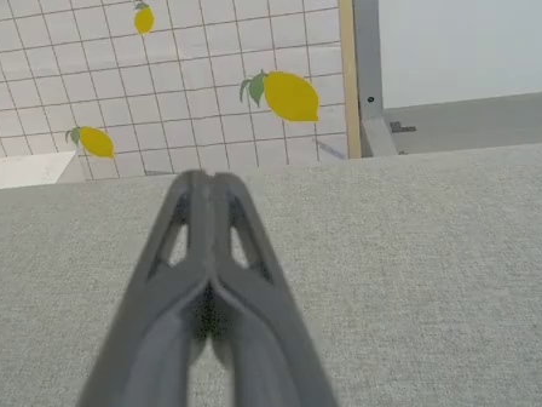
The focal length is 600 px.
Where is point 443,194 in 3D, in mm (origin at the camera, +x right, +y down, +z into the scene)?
(103, -7, 383)

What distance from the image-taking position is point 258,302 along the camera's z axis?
81 mm

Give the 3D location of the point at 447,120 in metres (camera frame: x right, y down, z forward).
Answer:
(0.317, -0.154, 1.131)

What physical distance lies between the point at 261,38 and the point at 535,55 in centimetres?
49.6

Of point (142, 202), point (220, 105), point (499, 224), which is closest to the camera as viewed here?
point (499, 224)

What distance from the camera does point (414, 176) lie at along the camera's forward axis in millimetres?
408

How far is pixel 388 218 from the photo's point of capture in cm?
36.2

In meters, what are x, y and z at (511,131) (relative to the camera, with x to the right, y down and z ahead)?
(0.430, -0.134, 1.138)

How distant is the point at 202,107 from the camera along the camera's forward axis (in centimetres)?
93.2

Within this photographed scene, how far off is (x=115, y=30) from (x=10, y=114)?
9.79 inches

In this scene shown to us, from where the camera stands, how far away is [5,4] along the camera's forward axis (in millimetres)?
845

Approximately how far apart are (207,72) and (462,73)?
46.7 centimetres

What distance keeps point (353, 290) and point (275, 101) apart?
2.118 feet

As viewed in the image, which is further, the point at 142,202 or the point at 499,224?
the point at 142,202

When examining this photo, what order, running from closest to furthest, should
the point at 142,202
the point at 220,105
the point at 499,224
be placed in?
1. the point at 499,224
2. the point at 142,202
3. the point at 220,105

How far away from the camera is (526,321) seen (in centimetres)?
28.3

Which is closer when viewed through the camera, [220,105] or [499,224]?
[499,224]

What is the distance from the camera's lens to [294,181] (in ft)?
1.363

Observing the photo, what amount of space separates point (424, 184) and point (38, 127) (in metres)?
0.758

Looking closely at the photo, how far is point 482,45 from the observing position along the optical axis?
3.449 feet

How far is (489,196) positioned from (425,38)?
0.739m

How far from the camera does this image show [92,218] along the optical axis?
0.399 metres
